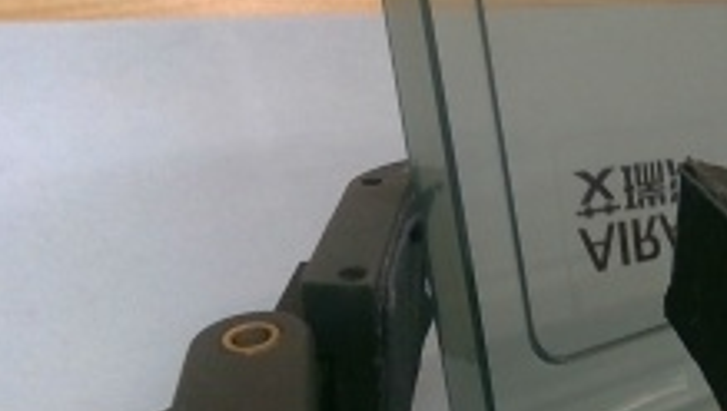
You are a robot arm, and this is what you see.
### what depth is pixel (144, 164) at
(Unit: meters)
0.131m

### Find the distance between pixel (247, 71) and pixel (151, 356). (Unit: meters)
0.057m

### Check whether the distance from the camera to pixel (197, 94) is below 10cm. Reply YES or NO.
NO

